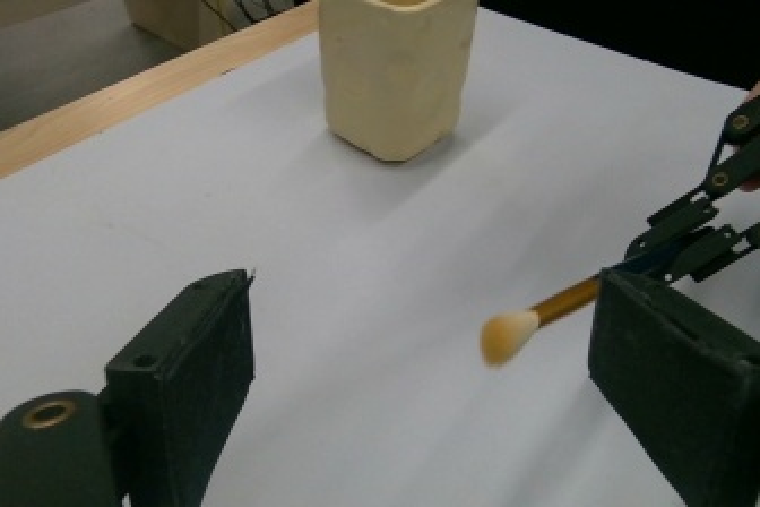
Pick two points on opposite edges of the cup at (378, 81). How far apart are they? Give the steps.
Real size ≈ 9.5 cm
Endpoints: (324, 81), (464, 81)
Size in the image = 464 − 324 = 140 px
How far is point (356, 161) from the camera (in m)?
0.35
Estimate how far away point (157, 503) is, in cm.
6.9
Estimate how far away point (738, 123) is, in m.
0.18
